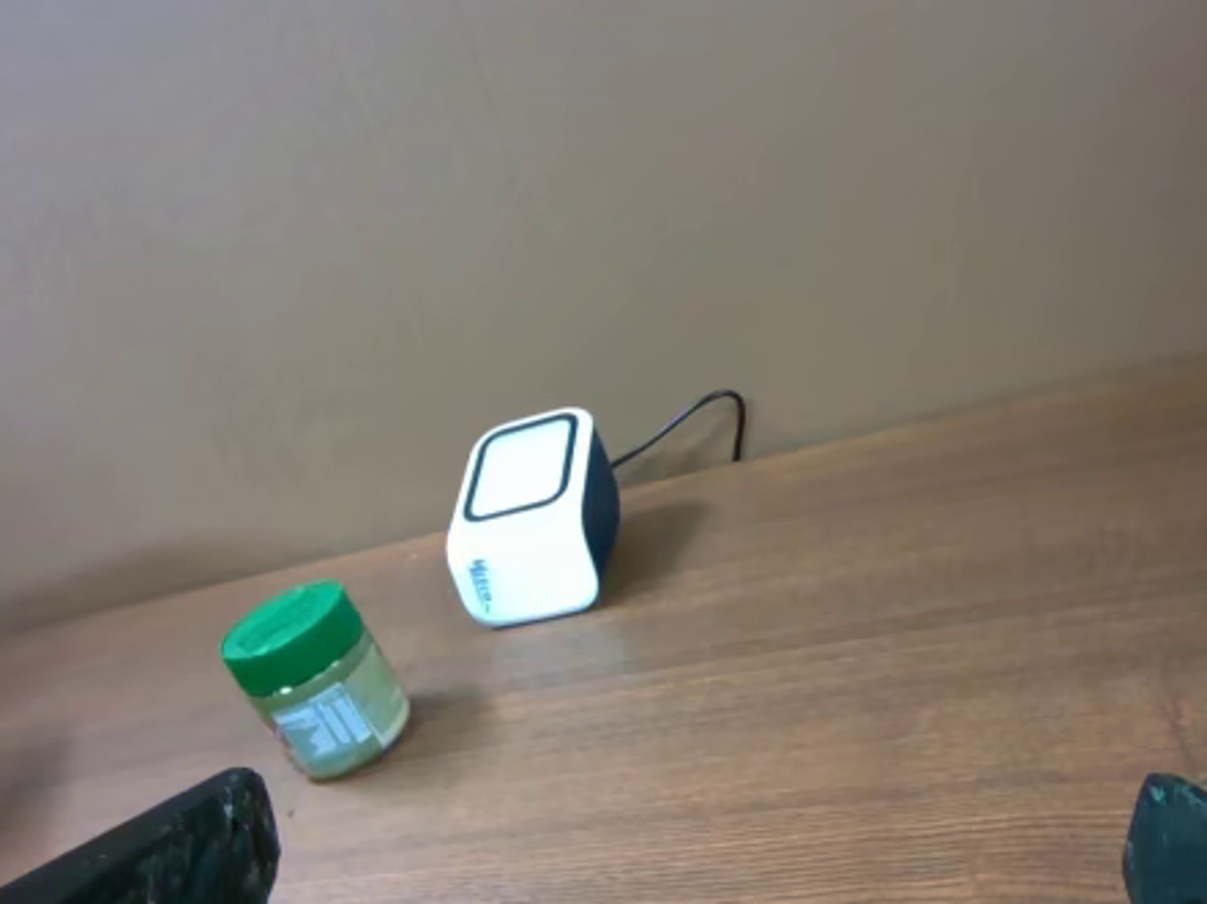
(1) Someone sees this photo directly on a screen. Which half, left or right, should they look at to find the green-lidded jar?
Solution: left
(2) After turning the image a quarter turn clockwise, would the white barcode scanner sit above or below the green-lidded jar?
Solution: below
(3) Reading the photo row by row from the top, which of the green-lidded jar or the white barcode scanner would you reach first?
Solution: the white barcode scanner
